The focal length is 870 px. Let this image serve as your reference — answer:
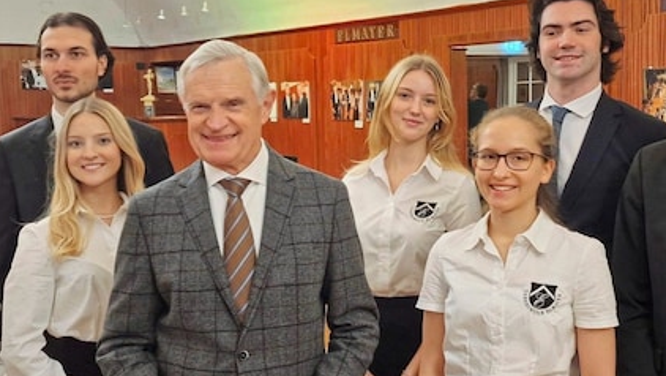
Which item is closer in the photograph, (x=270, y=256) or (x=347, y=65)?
(x=270, y=256)

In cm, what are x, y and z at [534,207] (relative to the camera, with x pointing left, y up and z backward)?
(-53, -5, -227)

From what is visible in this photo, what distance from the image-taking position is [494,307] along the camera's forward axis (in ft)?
7.13

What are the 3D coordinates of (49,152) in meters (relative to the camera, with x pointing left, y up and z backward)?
(0.99, 0.12, -3.08)

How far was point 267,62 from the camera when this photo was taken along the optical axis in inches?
377

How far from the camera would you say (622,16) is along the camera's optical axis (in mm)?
5455

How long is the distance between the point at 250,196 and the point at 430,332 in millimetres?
661

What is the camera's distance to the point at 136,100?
40.5ft

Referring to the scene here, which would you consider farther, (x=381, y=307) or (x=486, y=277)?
(x=381, y=307)

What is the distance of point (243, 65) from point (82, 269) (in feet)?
2.87

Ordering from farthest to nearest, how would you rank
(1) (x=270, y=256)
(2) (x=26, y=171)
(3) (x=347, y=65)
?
(3) (x=347, y=65) > (2) (x=26, y=171) > (1) (x=270, y=256)

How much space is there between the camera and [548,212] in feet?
7.55

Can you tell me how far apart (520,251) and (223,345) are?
2.61 ft

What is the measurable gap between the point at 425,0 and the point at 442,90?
4.58 metres

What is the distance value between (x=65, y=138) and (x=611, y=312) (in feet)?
5.30

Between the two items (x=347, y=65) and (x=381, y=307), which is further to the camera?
(x=347, y=65)

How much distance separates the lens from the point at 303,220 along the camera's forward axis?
6.56ft

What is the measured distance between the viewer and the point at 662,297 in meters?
2.21

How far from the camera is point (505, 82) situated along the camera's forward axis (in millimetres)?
7888

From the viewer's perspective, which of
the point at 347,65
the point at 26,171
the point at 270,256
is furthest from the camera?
the point at 347,65

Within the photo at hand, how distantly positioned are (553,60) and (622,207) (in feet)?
1.94

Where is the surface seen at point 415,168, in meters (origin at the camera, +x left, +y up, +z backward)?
(-0.27, 0.06, -2.87)

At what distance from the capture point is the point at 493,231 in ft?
7.51
